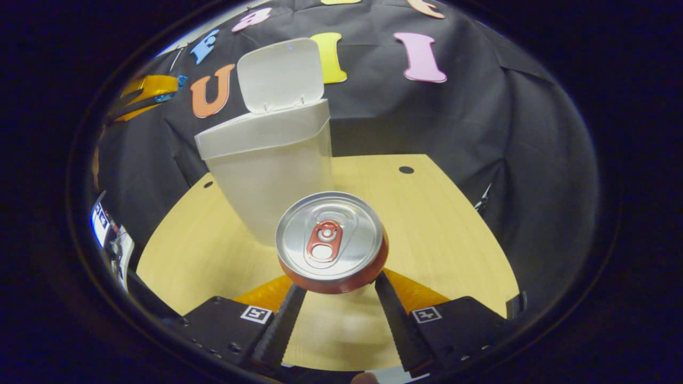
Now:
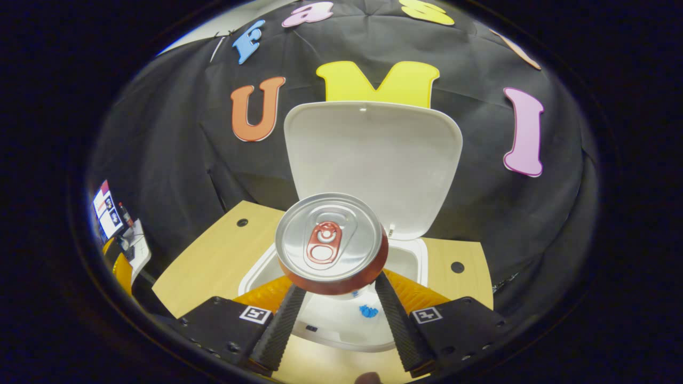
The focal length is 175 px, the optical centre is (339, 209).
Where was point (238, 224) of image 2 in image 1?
[204, 186]
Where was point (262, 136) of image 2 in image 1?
[218, 108]
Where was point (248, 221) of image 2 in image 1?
[213, 182]
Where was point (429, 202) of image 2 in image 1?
[314, 78]
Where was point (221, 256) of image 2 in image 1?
[193, 209]
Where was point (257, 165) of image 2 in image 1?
hidden
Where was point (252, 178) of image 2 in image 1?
hidden
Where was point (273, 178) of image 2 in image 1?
hidden
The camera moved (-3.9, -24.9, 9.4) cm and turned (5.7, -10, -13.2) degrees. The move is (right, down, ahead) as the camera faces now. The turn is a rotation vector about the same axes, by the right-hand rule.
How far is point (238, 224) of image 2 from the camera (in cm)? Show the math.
Same point in image 1: (204, 186)
Lens distortion: too large to triangulate
Depth by eye ≈ 63.9 cm
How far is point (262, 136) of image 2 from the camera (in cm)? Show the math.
Same point in image 1: (218, 108)
Lens distortion: too large to triangulate
Depth by eye ≈ 54.4 cm
